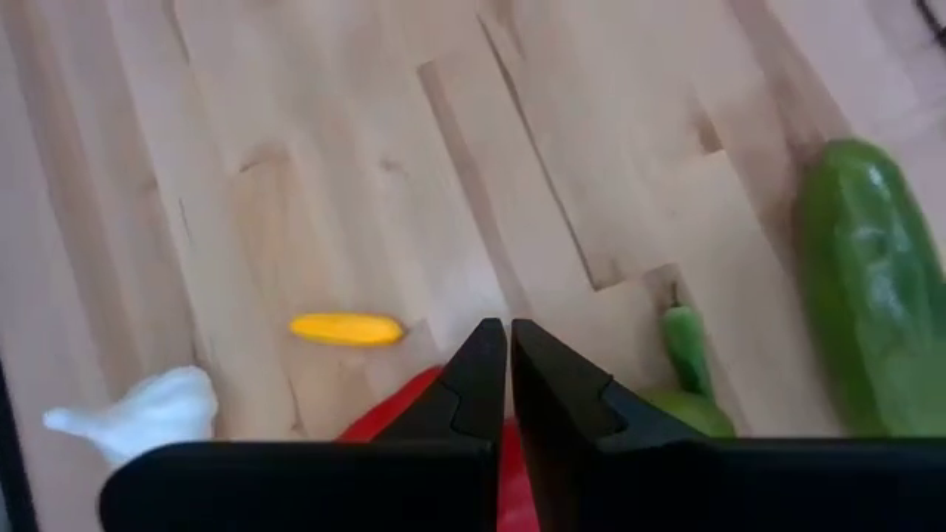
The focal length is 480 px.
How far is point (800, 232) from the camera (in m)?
0.221
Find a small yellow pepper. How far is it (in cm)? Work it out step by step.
Position in the image: (345, 328)
Endpoints: (288, 326), (405, 331)
Size in the image = √((405 - 288)² + (331 - 326)²) = 117 px
True size ≈ 6.5 cm
Distance from the camera = focal length · true size / size in the image = 480 · 6.5 / 117 = 26.7 cm
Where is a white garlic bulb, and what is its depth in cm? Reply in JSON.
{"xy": [141, 410], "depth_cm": 24.0}
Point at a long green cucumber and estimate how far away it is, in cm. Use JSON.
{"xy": [875, 281], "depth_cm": 19.3}
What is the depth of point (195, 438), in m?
0.249
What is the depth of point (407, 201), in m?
0.268
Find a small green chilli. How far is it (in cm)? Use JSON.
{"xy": [683, 350], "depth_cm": 22.6}
